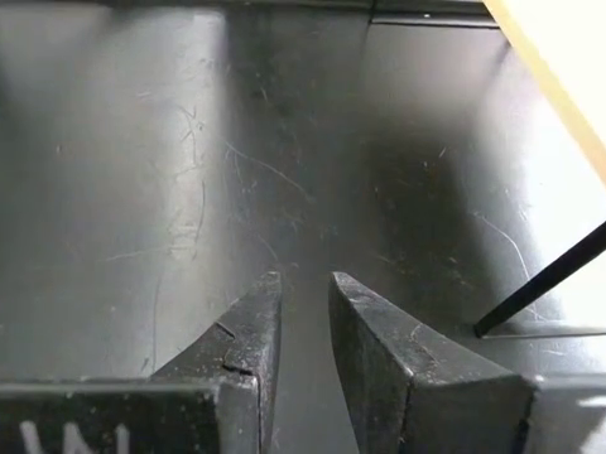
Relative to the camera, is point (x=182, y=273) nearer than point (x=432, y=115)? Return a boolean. True
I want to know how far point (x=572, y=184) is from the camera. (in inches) Around 15 inches.
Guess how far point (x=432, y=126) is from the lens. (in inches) Around 16 inches.
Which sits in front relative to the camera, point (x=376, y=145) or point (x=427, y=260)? Looks like point (x=427, y=260).
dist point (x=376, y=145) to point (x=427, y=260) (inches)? About 5 inches, straight-line.
